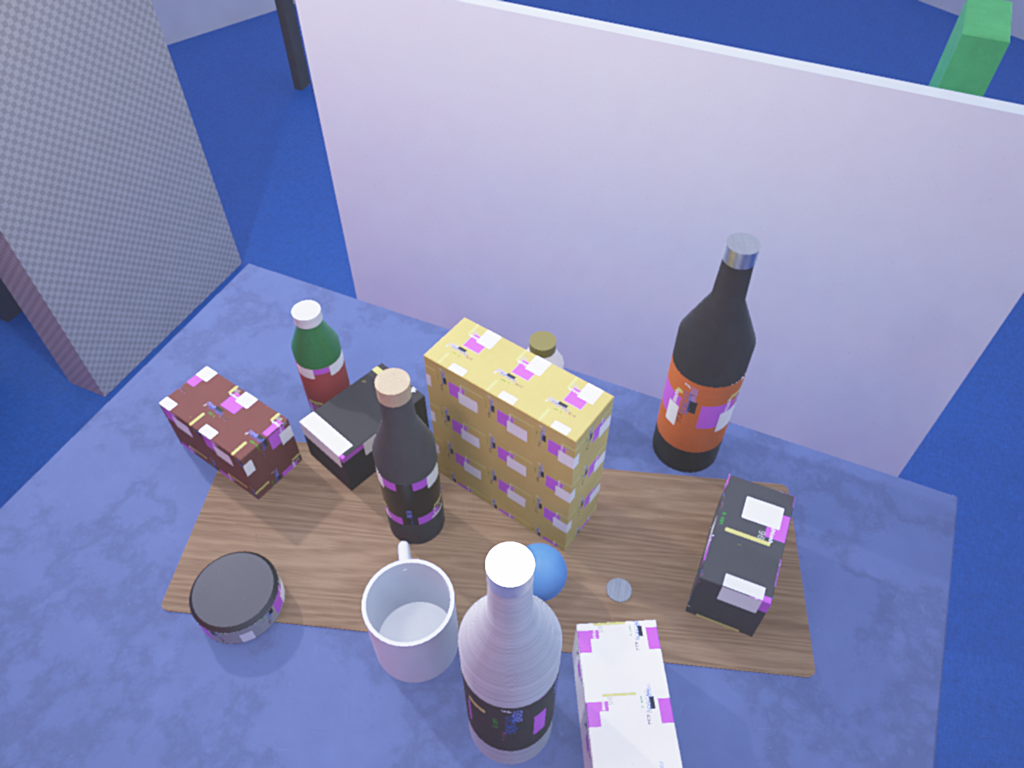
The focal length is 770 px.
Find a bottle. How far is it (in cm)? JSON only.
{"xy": [510, 660], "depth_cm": 52.8}
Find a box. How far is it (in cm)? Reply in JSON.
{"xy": [232, 431], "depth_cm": 82.1}
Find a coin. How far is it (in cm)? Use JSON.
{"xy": [618, 590], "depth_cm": 78.4}
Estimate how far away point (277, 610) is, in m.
0.758
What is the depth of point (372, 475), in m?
0.877
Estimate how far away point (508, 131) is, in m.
1.054
